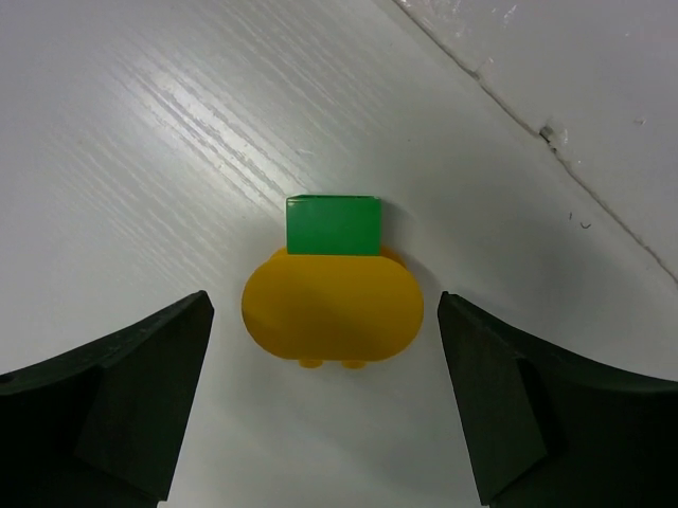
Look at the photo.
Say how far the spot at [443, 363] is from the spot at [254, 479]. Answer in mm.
102 millimeters
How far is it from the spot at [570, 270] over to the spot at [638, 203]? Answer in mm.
35 millimeters
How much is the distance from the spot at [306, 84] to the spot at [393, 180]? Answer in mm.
50 millimeters
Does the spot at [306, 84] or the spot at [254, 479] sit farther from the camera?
the spot at [254, 479]
